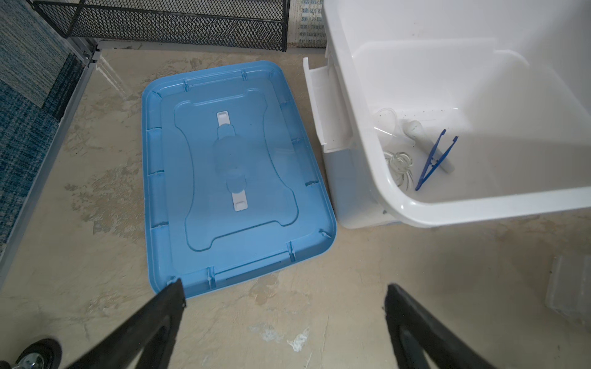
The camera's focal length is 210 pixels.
Q1. In relation to the blue lid, is the white bin at (481, 69) right or left in the image?
A1. Right

Q2. In the image, should the white bin at (481, 69) move up or down to reach the blue lid?
A2. Down

